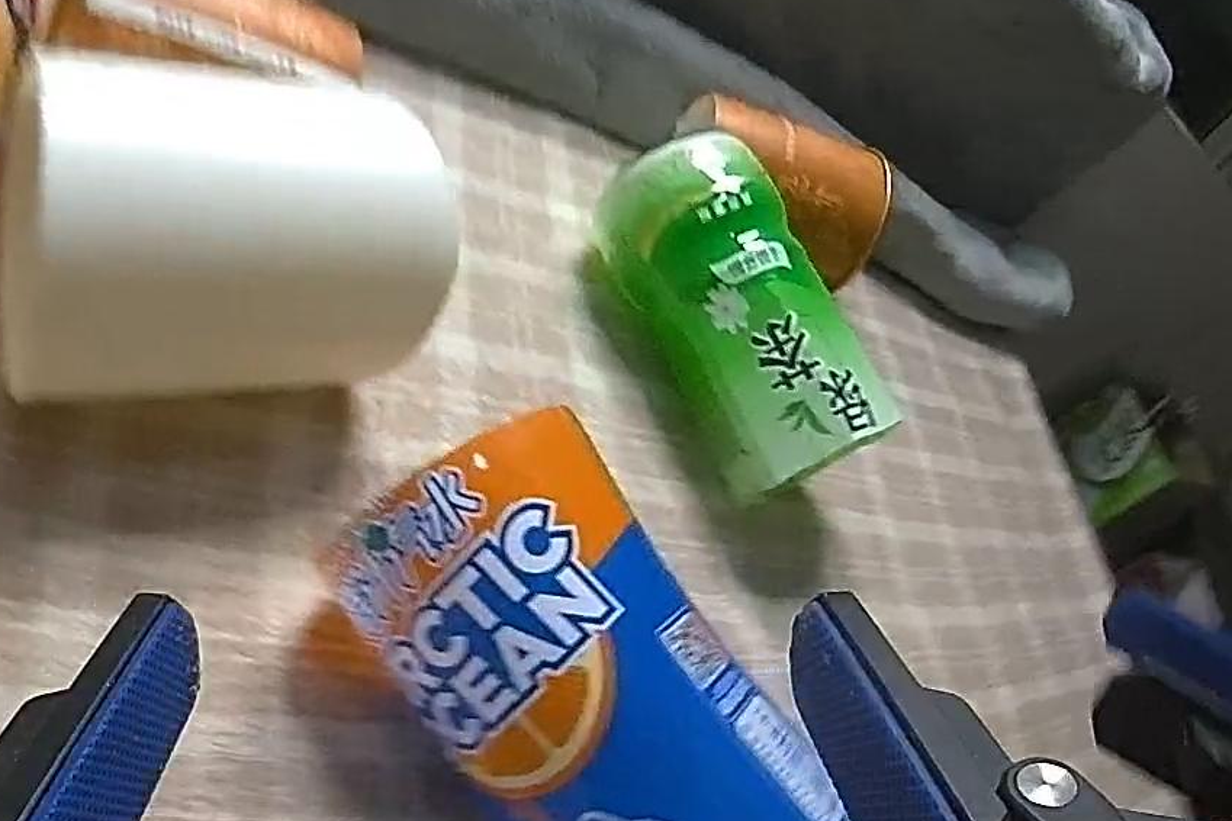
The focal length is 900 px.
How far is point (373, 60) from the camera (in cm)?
31.7
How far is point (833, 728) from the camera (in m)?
0.098
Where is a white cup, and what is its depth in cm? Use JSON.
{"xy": [195, 228], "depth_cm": 15.3}
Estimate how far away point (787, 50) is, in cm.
40.0
